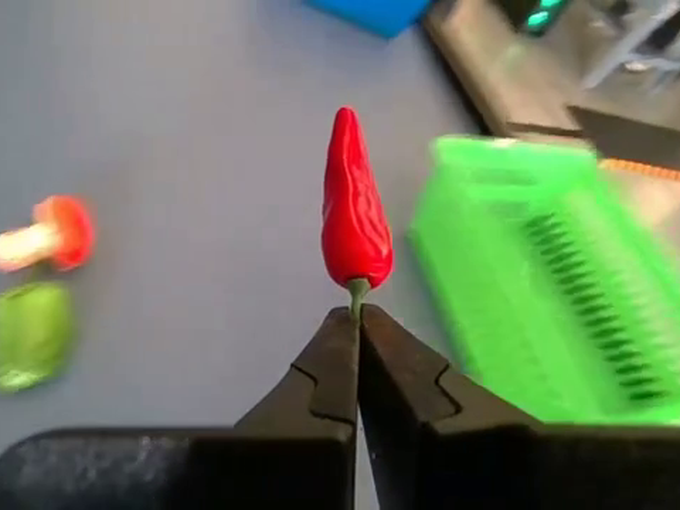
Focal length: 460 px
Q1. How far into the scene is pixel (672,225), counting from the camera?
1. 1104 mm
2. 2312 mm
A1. 2.

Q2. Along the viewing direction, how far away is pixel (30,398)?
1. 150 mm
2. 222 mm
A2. 1.

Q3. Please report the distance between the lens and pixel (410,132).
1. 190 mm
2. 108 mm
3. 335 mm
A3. 3.

